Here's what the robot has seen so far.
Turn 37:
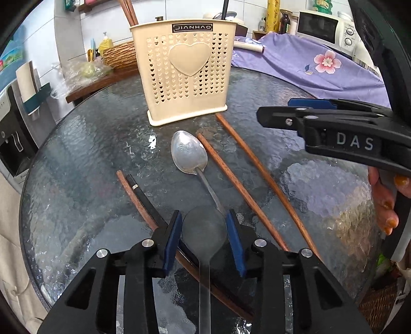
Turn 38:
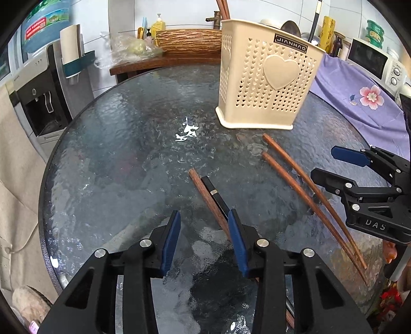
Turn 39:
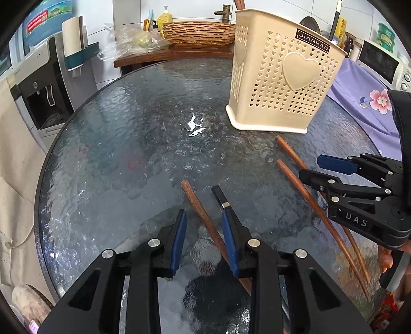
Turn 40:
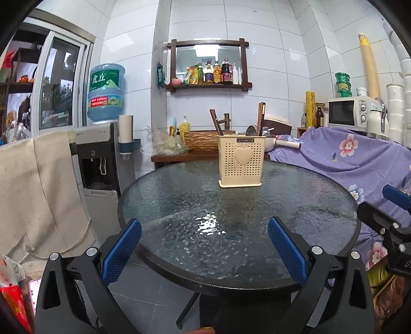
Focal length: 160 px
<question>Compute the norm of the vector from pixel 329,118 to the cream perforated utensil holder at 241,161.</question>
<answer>112.9 centimetres</answer>
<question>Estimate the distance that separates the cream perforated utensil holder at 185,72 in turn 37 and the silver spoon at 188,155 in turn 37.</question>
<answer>11.8 centimetres</answer>
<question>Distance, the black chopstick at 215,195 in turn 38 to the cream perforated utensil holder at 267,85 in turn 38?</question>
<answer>15.8 centimetres</answer>
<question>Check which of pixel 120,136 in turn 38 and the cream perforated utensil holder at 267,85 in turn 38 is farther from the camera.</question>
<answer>pixel 120,136 in turn 38</answer>
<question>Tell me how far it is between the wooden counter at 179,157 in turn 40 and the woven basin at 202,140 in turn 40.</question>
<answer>18.9 centimetres</answer>
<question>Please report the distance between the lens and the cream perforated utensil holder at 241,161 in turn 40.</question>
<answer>45.5 centimetres</answer>
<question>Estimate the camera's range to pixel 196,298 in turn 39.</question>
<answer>9.2 centimetres</answer>
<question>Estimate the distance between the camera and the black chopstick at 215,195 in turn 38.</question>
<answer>15.0 centimetres</answer>
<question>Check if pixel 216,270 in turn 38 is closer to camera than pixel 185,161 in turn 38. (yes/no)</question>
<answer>yes</answer>
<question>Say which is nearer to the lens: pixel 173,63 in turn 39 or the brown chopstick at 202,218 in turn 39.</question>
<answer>the brown chopstick at 202,218 in turn 39</answer>
